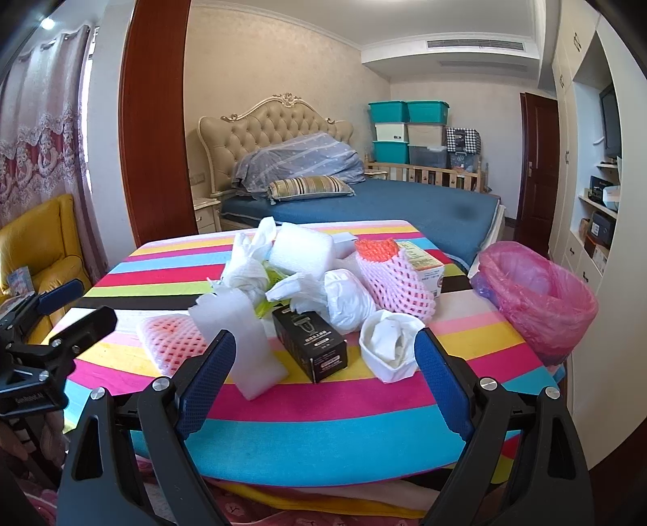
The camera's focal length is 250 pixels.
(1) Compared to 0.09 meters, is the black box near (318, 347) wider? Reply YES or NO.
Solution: NO
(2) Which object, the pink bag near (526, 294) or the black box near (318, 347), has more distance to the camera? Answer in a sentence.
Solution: Checking the pink bag near (526, 294) against the black box near (318, 347), the farther from the camera turns out to be the pink bag.
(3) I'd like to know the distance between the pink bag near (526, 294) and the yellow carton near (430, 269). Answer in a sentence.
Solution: From the pink bag near (526, 294) to the yellow carton near (430, 269) it is 14.5 centimeters.
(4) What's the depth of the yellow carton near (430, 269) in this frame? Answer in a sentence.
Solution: Seen from the camera, the yellow carton near (430, 269) lies at a depth of 30.3 centimeters.
